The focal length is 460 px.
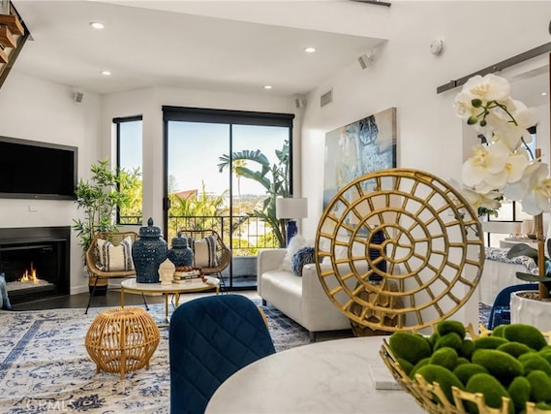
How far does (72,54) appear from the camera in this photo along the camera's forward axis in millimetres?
4791

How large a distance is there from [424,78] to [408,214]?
3.13m

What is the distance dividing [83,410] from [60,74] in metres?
4.36

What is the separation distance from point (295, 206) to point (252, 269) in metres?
1.47

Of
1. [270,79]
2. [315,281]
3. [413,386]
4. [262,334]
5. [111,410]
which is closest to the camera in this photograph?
[413,386]

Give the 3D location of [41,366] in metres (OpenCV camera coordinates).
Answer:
(-1.60, 1.09, 3.12)

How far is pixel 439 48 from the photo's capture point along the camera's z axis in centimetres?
352

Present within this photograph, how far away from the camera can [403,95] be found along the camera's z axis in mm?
4052

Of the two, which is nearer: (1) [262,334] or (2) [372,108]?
(1) [262,334]

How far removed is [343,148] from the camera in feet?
16.9

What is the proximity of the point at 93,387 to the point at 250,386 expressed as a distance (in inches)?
86.2

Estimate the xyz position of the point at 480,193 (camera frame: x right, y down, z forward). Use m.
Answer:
(0.38, -0.03, 0.85)

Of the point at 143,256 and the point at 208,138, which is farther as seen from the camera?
the point at 208,138

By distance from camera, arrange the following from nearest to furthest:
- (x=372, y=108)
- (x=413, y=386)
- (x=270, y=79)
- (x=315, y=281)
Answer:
(x=413, y=386) → (x=315, y=281) → (x=372, y=108) → (x=270, y=79)

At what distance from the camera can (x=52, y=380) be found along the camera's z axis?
9.40ft

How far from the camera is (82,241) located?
6.04 metres

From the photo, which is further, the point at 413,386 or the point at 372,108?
the point at 372,108

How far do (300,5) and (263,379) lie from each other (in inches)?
149

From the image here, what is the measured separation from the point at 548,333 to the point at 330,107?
4.97 metres

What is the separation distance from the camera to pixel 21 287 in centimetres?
551

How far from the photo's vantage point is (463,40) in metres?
3.32

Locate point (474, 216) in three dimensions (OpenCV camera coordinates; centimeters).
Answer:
(42, 2, 98)

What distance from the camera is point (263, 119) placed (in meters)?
6.49
